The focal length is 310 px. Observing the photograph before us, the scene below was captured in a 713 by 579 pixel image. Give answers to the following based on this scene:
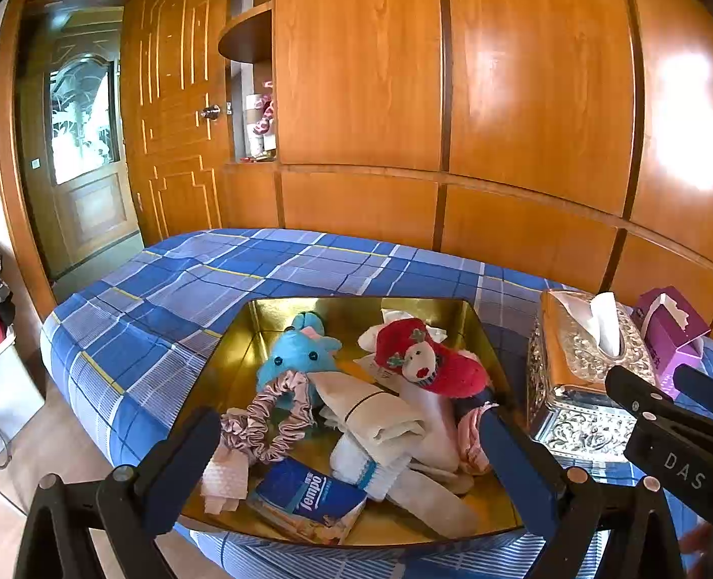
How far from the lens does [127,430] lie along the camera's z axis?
248 mm

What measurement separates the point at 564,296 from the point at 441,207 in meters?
0.40

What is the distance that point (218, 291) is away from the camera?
0.49 metres

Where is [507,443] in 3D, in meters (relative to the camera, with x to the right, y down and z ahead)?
(0.049, 0.048, 0.082)

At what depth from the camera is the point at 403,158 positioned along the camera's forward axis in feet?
1.88

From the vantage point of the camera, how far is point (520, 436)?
8.0cm

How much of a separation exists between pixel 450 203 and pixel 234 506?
587 millimetres

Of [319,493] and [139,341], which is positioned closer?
[319,493]

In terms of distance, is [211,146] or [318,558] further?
[211,146]

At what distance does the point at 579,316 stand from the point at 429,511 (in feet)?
0.62

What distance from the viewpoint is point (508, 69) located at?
0.41 m

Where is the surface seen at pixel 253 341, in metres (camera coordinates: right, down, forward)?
(-0.130, 0.065, 0.375)

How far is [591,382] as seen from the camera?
0.17m

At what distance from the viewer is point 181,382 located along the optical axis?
306 millimetres

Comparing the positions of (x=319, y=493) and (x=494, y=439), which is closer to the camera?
(x=494, y=439)

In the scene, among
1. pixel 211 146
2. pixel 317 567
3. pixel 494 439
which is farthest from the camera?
pixel 211 146

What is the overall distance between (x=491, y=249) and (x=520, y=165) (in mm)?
181

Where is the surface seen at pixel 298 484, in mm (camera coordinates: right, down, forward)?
(-41, 137, 185)

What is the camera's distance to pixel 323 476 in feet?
0.64

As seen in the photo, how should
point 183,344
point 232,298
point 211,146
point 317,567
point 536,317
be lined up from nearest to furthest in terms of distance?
point 317,567 < point 536,317 < point 183,344 < point 232,298 < point 211,146

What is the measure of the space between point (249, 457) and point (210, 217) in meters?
1.39

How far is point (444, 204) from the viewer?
23.02 inches

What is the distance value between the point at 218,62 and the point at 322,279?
1.19 meters
